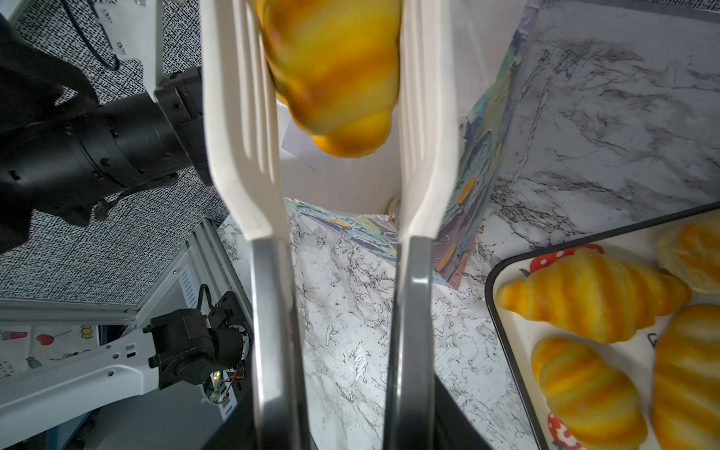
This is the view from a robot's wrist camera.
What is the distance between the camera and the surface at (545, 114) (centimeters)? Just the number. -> 34.9
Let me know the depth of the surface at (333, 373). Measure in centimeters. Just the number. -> 36.8
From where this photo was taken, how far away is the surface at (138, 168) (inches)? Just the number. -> 7.1
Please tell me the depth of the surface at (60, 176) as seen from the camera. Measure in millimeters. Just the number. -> 164
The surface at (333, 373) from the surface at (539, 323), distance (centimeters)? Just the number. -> 27.0
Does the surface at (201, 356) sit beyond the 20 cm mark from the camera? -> Yes
